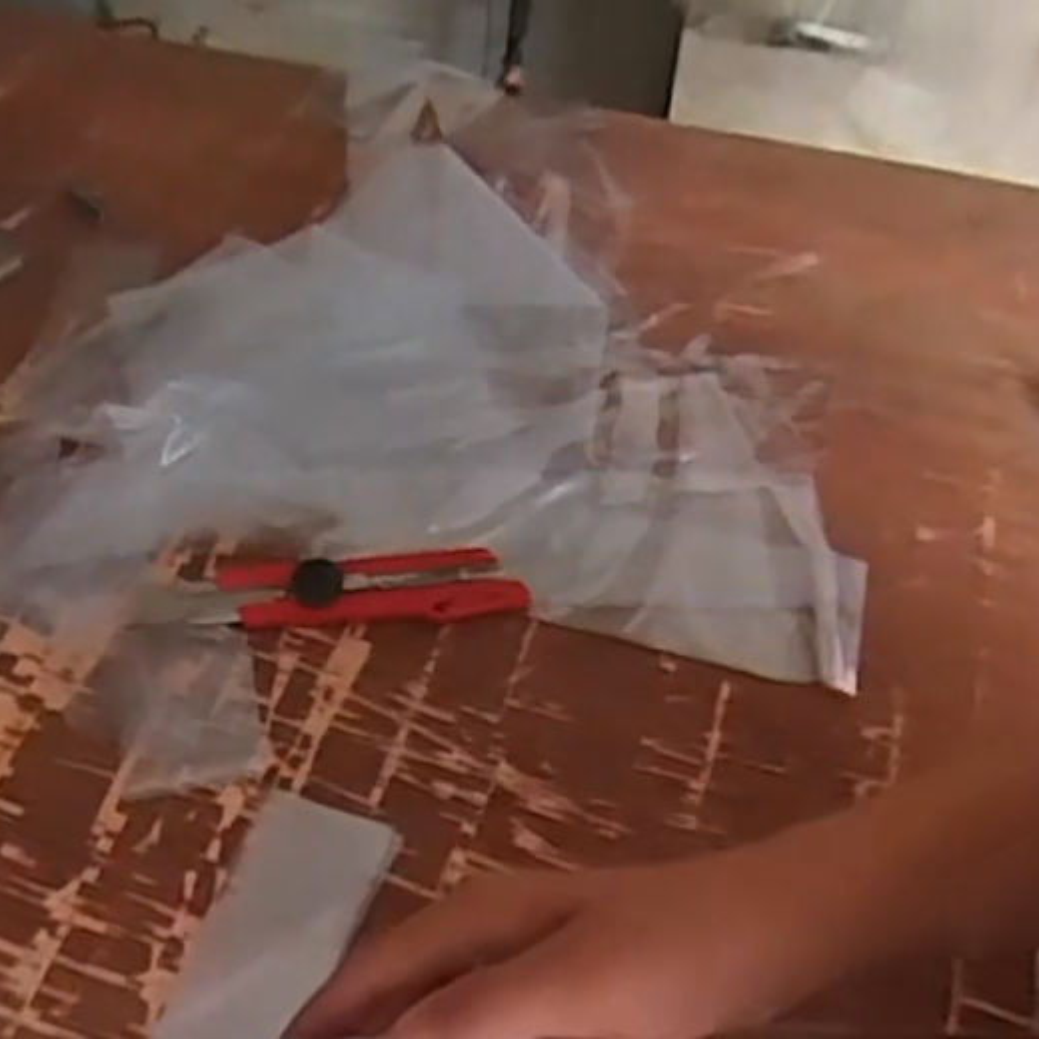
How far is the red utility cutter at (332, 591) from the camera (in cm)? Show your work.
Edges: (137, 604), (521, 581)
Real span parallel to the image plane ≈ 16.6 cm
Apparent span = √((521 - 137)² + (604 - 581)²) = 385 px
Focal length ≈ 1220 px
Depth = focal length × real span / apparent span = 1220 × 16.6 / 385 = 52.6 cm
